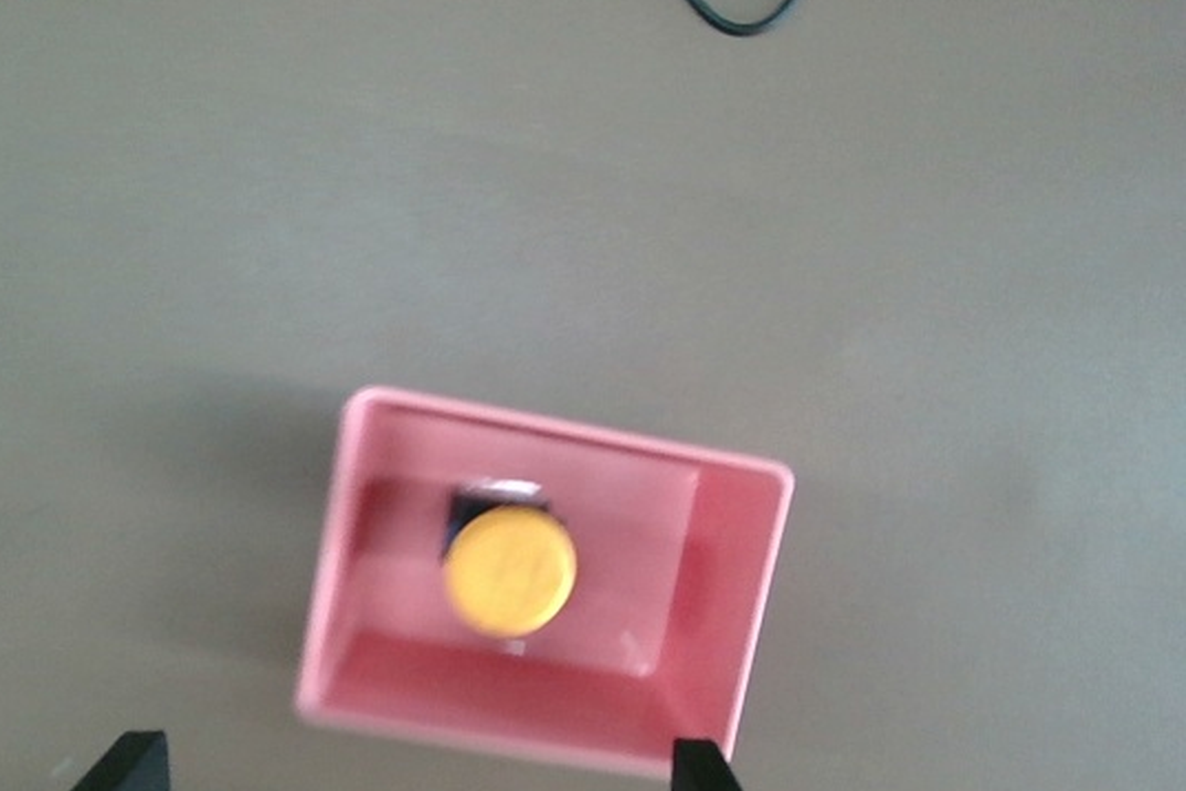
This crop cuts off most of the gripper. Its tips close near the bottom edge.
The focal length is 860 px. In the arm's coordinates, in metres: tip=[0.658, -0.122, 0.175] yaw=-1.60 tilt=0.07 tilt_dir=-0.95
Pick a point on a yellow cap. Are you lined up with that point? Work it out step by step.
Yellow cap: at (509, 571)
Spot straight below the gripper: (430, 565)
Error right in the image ≈ 0.025 m
Error up in the image ≈ 0.015 m
Image right, in the arm's axes = (cos(yaw), sin(yaw)) = (cos(-1.60), sin(-1.60)) = (-0.029, -1.000)
Image up, in the arm's axes = (-sin(yaw), cos(yaw)) = (1.000, -0.029)
Move = error right * image right + error up * image up = 0.025 * (-0.029, -1.000) + 0.015 * (1.000, -0.029) = (0.014, -0.025) m
Target = tip + move = (0.658, -0.122) + (0.014, -0.025) = (0.672, -0.147) m
Distance to move = sqrt(0.014^2 + (-0.025)^2) = 0.029 m
Lined up (within 0.02 m)? 0.029 >= 0.02, so no
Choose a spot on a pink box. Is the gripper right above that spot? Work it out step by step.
Pink box: at (743, 577)
Spot straight below the gripper: (430, 565)
Error right in the image ≈ 0.107 m
Error up in the image ≈ 0.004 m
Image right, in the arm's axes = (cos(yaw), sin(yaw)) = (cos(-1.60), sin(-1.60)) = (-0.029, -1.000)
Image up, in the arm's axes = (-sin(yaw), cos(yaw)) = (1.000, -0.029)
Move = error right * image right + error up * image up = 0.107 * (-0.029, -1.000) + 0.004 * (1.000, -0.029) = (0.001, -0.107) m
Target = tip + move = (0.658, -0.122) + (0.001, -0.107) = (0.659, -0.229) m
Distance to move = sqrt(0.001^2 + (-0.107)^2) = 0.107 m
Lined up (within 0.02 m)? 0.107 >= 0.02, so no
